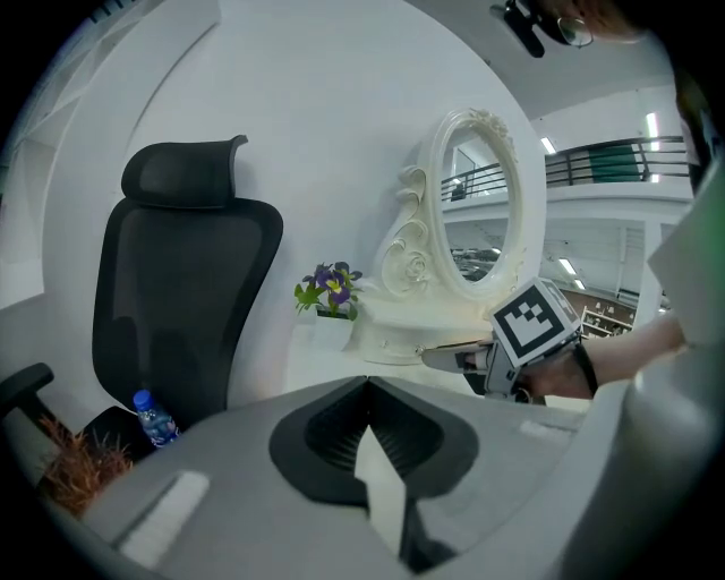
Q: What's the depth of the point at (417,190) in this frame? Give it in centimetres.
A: Its depth is about 35.5 centimetres.
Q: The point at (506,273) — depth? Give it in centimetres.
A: 53.9 centimetres.
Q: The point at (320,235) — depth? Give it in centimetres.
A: 40.1 centimetres from the camera.
